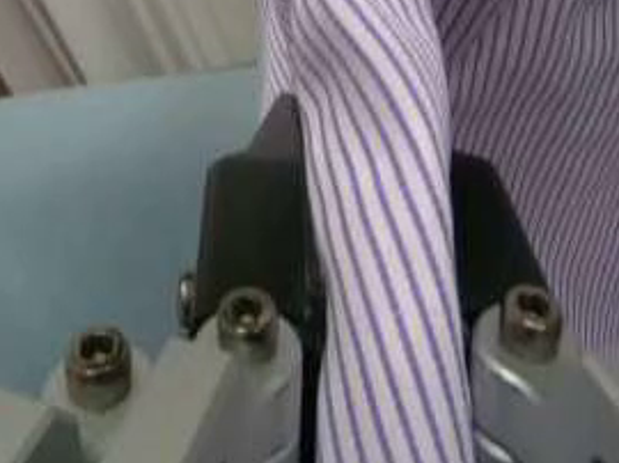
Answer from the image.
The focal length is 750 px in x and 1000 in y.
(1) Is it the spot at column 35, row 267 or the spot at column 173, row 10 that's closer to the camera?
Solution: The spot at column 35, row 267
(2) What depth would a depth sensor at the camera report for the spot at column 67, row 283 (m)?
Solution: Approximately 0.643 m
(3) As seen in the photo, which lies farther from the camera: the spot at column 60, row 51 or the spot at column 124, row 143?
Solution: The spot at column 60, row 51
(4) is the spot at column 161, row 12 behind the spot at column 200, row 118 depth-wise
Solution: Yep
(5) Say how far the spot at column 173, row 10 is from the spot at column 60, row 51. Give it in m.
Solution: Approximately 0.205 m
